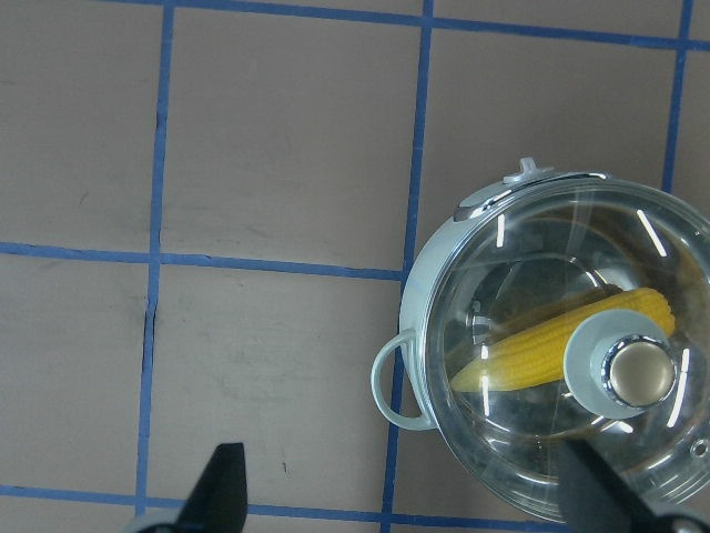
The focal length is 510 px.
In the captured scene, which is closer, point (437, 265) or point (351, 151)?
point (437, 265)

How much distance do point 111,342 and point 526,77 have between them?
1.522 feet

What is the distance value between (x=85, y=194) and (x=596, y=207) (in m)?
0.441

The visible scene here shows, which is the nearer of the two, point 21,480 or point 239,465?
point 239,465

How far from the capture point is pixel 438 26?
47.7 cm

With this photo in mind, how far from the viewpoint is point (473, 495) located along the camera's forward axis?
0.499 metres

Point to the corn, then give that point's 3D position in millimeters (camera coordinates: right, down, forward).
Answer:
[521, 351], at (129, 68, 409)

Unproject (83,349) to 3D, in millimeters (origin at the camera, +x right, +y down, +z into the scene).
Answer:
(-262, 79, 485)

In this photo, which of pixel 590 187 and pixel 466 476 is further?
pixel 466 476

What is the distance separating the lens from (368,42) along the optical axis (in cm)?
47.6

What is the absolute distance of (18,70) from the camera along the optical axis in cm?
47.1

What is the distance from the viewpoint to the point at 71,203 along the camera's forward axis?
0.478 m

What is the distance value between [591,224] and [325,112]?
25.3cm

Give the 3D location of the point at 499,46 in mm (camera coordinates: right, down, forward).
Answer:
(130, -205, 478)

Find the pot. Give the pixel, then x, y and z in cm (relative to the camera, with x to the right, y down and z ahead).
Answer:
[427,300], at (4.7, 2.4, 35.9)

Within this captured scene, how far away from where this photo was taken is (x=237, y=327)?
48.7cm

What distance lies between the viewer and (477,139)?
48.2 centimetres

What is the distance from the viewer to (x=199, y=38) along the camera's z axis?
47.3 cm

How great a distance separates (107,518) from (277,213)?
0.338 metres
